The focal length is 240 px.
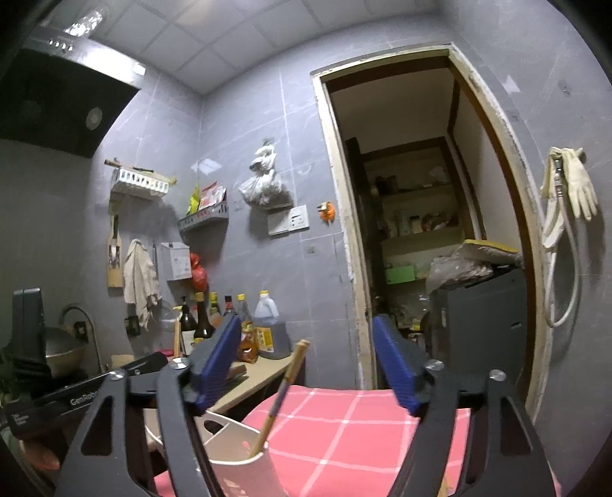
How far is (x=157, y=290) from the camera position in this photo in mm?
841

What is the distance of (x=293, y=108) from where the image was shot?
932 mm

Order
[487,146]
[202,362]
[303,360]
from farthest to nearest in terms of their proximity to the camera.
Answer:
1. [487,146]
2. [303,360]
3. [202,362]

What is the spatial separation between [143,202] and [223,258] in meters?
0.47

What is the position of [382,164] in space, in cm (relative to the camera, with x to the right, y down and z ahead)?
(74.7, -86.2, 203.7)

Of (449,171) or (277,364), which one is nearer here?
(277,364)

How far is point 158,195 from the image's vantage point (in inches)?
33.66

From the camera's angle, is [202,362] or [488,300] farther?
[488,300]

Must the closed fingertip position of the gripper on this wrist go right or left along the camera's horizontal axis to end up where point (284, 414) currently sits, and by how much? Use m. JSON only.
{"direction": "left", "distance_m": 0.038}

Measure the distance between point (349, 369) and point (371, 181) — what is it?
1779mm

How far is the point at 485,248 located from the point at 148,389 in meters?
1.27

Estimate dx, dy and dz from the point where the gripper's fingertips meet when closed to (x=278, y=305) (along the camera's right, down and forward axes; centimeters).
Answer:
(-9.9, 15.9, 77.2)

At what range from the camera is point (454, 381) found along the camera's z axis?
0.07 m

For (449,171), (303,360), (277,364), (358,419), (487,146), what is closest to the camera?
(358,419)

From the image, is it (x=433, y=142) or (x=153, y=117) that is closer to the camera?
(x=153, y=117)

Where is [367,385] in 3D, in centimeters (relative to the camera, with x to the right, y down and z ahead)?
(23.2, 47.8, 74.6)

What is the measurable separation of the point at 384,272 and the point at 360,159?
850 mm

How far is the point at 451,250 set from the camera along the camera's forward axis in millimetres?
1763

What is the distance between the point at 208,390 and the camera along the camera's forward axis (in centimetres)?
7.5

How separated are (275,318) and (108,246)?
713mm

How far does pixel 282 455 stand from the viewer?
25.6 centimetres

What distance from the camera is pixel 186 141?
1107 mm

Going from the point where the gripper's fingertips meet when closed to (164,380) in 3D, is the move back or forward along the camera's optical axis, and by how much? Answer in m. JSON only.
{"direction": "back", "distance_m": 0.061}

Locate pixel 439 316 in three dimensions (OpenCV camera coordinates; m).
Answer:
(0.750, 0.338, 1.113)

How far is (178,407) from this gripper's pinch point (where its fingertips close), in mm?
84

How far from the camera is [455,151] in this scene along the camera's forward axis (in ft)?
5.21

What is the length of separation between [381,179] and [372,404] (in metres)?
2.02
